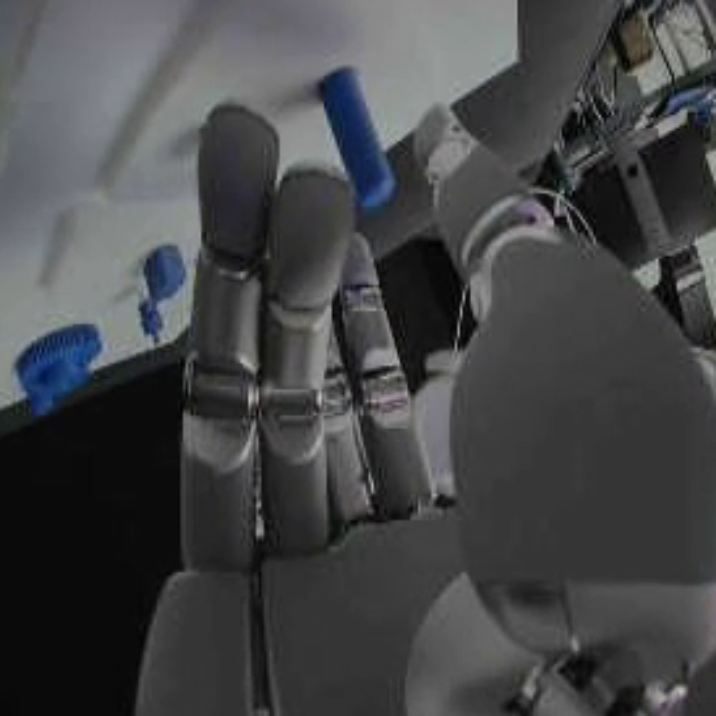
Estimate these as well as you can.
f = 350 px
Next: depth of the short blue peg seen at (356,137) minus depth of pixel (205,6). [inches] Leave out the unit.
1.7
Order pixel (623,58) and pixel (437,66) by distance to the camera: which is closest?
pixel (437,66)
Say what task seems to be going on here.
A robotic hand seems to be reaching toward blue parts on a pale surface, perhaps to pick one up.
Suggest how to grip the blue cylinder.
Pinch it around its curved sides.
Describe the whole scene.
A grey robotic hand with jointed fingers fills much of the view, seen from the wrist. Beyond it, several blue parts, including a cylinder and a round piece with a ridged edge, are on a pale surface. Dark areas and a clutter of equipment and wires surround it.
